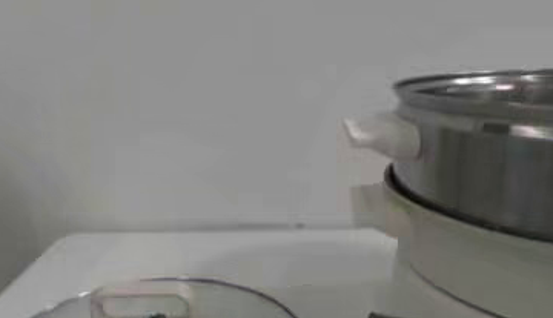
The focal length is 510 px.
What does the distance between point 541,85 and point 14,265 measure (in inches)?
28.86

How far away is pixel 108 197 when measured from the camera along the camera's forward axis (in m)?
0.718

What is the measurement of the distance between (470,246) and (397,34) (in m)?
0.409

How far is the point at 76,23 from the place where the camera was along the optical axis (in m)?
0.661

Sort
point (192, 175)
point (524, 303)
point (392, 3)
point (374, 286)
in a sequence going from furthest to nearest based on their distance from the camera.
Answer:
point (192, 175), point (392, 3), point (374, 286), point (524, 303)

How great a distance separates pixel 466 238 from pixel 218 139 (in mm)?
437

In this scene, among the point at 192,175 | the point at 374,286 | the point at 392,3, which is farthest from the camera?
the point at 192,175

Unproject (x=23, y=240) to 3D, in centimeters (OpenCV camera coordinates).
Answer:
(-38.4, 12.3, 73.3)

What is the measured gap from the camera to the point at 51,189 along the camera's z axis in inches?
28.15

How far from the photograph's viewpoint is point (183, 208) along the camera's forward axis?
724 mm

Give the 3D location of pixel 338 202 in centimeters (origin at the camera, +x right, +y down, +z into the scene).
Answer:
(8.6, 6.2, 72.1)

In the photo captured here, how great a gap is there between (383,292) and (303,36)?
333 mm

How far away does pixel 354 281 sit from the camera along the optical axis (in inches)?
22.19

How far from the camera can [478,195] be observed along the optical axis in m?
0.308

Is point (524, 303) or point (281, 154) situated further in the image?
point (281, 154)

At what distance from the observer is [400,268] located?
0.401 metres

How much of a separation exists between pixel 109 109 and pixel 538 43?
0.558 metres

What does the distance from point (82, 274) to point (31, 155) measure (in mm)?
216

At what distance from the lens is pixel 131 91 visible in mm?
683

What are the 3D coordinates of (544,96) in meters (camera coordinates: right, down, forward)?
(0.250, -0.057, 0.500)

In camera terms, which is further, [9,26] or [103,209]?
[103,209]

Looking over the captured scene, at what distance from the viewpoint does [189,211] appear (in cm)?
72.4

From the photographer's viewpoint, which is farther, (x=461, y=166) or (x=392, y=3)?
(x=392, y=3)
